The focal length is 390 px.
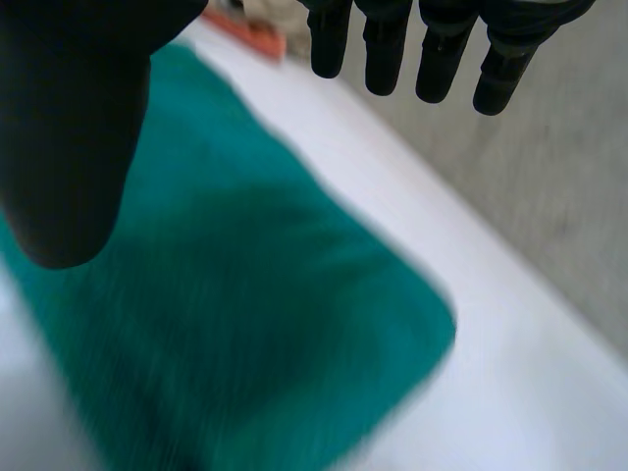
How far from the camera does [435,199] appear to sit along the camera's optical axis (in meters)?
0.517

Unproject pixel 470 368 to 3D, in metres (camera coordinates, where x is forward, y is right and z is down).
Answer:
(0.265, 0.110, 0.094)

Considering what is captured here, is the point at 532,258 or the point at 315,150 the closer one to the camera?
the point at 315,150

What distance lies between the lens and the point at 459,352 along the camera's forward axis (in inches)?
10.67

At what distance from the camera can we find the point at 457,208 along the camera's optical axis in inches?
21.98

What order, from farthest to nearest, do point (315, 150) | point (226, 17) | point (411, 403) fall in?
1. point (226, 17)
2. point (315, 150)
3. point (411, 403)

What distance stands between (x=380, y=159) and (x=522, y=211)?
0.815 ft

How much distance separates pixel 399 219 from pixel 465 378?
17.1cm

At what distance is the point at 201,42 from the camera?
1.380ft

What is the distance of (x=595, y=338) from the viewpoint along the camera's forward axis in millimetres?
511

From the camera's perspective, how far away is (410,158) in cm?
61.0

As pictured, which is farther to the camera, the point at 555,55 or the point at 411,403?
the point at 555,55

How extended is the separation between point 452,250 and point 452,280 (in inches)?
2.53

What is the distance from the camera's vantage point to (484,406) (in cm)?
24.3

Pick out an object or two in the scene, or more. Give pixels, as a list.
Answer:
- green towel (246,325)

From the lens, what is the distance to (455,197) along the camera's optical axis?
609 mm

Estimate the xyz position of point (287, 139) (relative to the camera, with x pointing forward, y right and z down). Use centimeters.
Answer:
(36.2, -2.1, -8.6)

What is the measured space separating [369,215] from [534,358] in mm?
193
